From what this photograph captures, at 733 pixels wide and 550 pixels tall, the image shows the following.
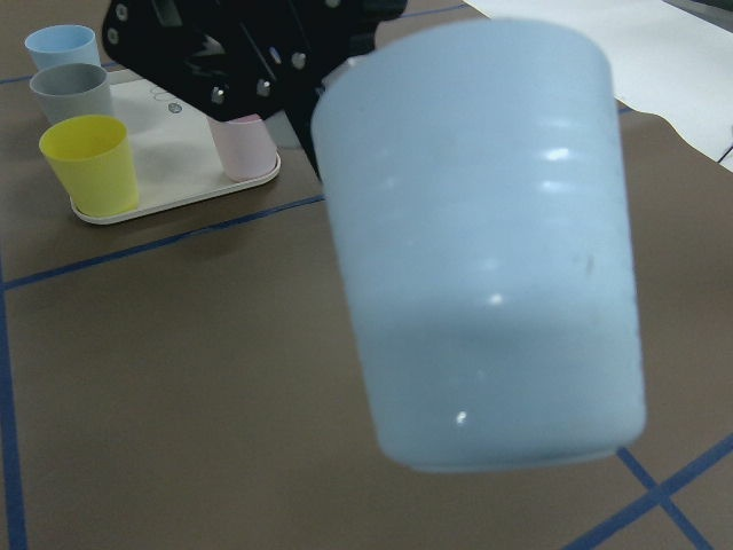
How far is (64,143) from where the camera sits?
511 millimetres

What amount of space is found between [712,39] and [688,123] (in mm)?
426

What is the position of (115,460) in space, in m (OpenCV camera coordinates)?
(-0.178, 0.132, 0.373)

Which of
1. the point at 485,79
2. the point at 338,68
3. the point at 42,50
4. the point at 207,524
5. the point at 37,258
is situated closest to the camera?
the point at 485,79

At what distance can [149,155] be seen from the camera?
24.45 inches

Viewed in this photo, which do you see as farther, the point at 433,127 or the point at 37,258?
the point at 37,258

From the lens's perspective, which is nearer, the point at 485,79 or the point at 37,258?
the point at 485,79

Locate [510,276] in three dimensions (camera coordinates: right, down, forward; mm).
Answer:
(31, 1, 114)

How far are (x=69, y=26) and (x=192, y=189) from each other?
29.1 cm

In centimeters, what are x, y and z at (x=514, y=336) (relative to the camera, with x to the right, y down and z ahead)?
(3.2, 1.4, 11.4)

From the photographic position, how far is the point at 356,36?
0.479 feet

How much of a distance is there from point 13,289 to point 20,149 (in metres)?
0.23

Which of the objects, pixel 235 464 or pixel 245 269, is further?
pixel 245 269

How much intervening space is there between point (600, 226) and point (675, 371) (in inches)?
15.63

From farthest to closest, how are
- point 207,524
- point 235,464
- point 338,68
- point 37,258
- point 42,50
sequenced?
1. point 42,50
2. point 37,258
3. point 235,464
4. point 207,524
5. point 338,68

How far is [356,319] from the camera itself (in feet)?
0.45

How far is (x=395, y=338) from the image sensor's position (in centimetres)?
12.5

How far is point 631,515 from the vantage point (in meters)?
0.36

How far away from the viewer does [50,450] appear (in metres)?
0.38

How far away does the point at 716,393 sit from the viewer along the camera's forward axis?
435 millimetres

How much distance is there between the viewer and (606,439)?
0.380ft

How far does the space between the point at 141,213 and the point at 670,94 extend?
0.97 meters

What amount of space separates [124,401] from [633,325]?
1.259 ft
